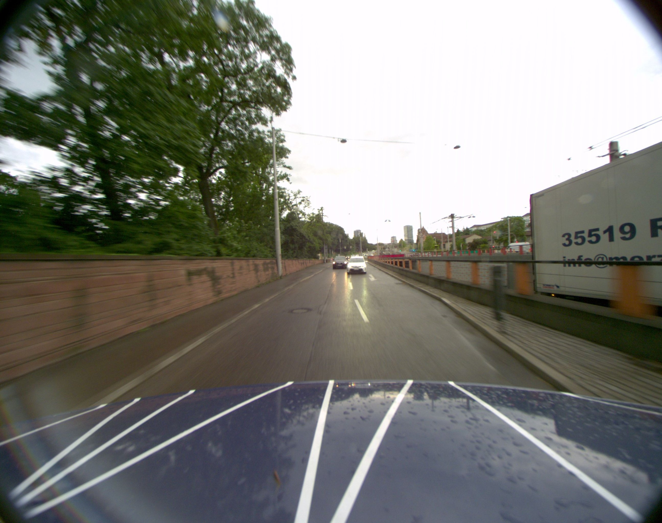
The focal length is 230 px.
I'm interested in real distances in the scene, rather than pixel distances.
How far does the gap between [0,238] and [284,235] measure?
22.5 metres

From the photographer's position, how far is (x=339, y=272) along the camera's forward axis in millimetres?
24142

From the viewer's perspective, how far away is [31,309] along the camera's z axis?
325cm

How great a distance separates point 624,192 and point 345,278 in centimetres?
1424

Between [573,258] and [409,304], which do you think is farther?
[409,304]

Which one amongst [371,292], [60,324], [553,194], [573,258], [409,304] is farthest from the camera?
[371,292]

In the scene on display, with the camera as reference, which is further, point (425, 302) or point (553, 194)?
point (425, 302)

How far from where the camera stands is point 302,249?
1342 inches

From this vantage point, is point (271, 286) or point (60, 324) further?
point (271, 286)

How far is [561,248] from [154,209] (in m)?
15.1

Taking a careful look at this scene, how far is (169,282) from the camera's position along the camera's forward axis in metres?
6.11

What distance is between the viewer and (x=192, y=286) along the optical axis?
704 cm

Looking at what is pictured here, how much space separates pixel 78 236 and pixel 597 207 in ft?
49.8

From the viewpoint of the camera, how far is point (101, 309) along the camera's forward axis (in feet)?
13.8

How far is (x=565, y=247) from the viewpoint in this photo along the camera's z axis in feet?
19.1

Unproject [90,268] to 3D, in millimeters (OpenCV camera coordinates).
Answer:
(-4246, 73, 4073)

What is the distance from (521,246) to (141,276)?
1049 centimetres

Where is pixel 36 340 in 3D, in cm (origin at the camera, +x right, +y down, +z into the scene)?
(-414, 107, 325)

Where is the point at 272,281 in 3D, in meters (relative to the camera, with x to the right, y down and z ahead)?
(-3.97, 1.16, 15.48)

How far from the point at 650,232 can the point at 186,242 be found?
13.0m

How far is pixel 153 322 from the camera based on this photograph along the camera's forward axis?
212 inches

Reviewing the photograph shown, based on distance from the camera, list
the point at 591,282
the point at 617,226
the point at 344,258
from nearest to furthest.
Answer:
the point at 617,226 < the point at 591,282 < the point at 344,258

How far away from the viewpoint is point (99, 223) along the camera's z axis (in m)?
8.09
